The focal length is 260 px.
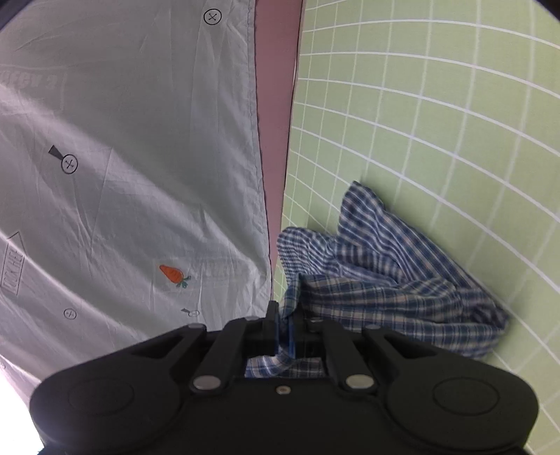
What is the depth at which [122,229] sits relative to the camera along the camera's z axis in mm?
346

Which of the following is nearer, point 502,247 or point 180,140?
point 502,247

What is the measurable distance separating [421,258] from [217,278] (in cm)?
38.8

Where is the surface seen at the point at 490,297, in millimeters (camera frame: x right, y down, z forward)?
(153, 40, 149)

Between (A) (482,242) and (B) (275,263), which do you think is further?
(B) (275,263)

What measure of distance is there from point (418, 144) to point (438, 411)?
0.20 m

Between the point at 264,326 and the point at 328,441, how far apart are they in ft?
0.21

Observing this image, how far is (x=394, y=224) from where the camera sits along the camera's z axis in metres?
0.22

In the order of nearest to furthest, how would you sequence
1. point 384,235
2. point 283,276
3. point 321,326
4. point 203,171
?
1. point 321,326
2. point 384,235
3. point 203,171
4. point 283,276

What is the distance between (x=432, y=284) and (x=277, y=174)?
0.992 feet

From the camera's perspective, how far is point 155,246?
1.290ft

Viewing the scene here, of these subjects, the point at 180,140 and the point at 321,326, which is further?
the point at 180,140

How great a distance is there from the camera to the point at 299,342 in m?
0.09

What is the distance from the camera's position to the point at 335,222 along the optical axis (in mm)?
318

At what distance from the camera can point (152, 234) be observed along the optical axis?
38.0 cm

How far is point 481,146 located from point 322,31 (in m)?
0.24

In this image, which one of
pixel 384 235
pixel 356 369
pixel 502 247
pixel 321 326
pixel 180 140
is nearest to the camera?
pixel 356 369

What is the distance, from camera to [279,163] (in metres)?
0.40

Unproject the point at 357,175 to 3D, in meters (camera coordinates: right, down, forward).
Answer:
(0.077, -0.073, 0.266)

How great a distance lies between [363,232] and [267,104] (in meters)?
0.24

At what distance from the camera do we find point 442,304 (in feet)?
0.53

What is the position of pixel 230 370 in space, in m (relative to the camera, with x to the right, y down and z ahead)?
(-0.015, 0.033, 0.062)

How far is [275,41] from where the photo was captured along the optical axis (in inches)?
11.63
